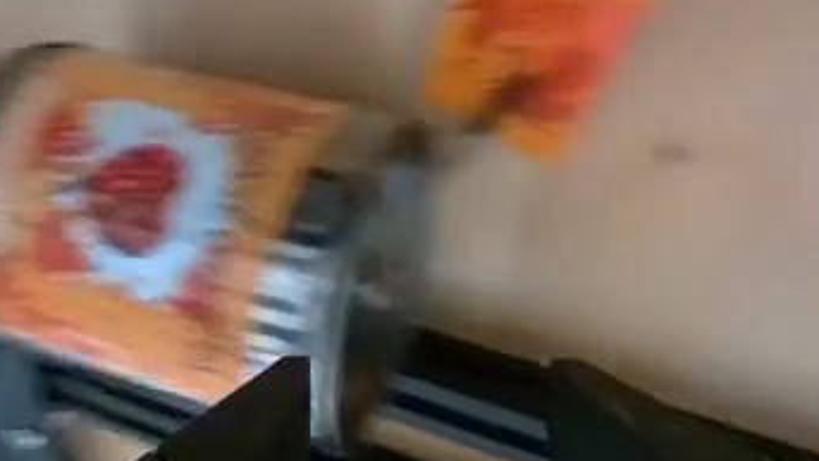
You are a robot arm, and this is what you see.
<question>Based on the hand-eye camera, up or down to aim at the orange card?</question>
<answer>up</answer>
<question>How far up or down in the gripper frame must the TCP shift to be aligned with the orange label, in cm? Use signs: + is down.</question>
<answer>-1.1</answer>
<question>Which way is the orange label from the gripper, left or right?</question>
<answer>left</answer>
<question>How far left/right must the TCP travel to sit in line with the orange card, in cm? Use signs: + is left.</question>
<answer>-2.9</answer>
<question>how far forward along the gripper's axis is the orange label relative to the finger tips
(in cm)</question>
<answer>4.2</answer>
